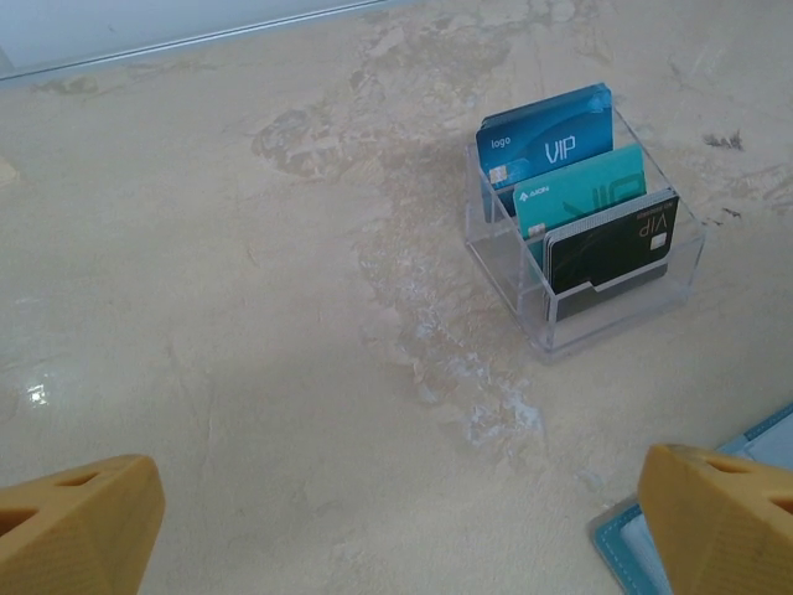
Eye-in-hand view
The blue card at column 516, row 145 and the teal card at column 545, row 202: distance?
about 37 mm
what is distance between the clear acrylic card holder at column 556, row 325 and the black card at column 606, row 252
about 51 mm
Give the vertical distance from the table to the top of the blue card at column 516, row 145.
about 77 mm
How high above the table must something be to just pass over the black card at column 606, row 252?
about 51 mm
